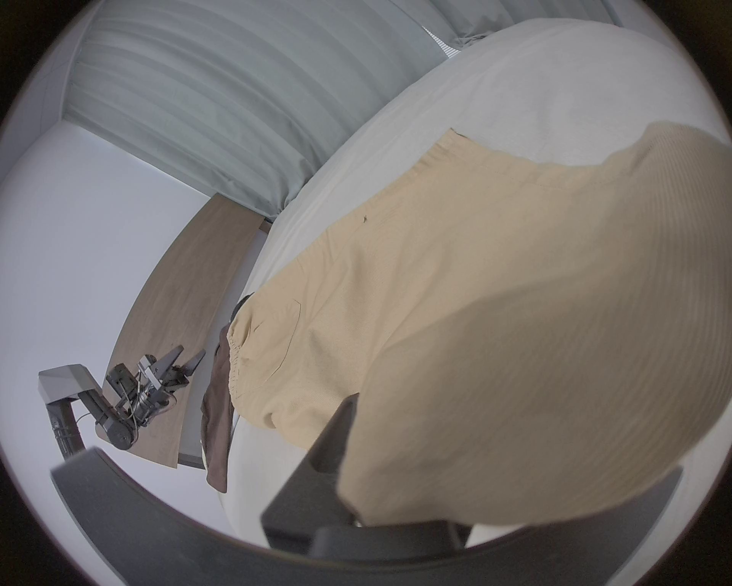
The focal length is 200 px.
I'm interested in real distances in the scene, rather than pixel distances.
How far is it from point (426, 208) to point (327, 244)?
0.451 ft

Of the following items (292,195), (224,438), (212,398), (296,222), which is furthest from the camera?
(292,195)

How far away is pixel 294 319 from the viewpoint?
0.846ft

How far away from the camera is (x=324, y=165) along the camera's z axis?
96.0cm

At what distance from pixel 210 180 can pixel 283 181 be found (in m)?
0.512

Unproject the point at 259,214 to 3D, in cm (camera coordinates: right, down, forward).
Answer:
(-73.8, -55.5, 123.4)

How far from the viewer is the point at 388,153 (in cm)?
31.5

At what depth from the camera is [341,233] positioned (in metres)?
0.242

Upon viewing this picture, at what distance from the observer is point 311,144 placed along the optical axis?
0.916m

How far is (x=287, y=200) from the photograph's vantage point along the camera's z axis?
117.6 centimetres

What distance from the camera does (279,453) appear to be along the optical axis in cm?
18.4

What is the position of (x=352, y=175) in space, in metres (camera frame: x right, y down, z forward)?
(-0.027, -0.268, 0.409)

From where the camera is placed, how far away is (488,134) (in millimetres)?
148

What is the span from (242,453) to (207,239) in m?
1.126

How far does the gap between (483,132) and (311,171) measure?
111.3 cm

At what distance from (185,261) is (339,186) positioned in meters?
0.944

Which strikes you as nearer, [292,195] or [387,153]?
[387,153]

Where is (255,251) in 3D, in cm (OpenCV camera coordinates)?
(-70.1, -26.9, 115.2)

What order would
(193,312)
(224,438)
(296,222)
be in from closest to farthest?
(224,438), (296,222), (193,312)

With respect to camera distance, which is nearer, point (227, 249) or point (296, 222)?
point (296, 222)

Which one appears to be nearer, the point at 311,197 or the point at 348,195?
the point at 348,195

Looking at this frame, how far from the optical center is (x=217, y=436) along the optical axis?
1.053 ft

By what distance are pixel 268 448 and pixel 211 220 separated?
129.0cm
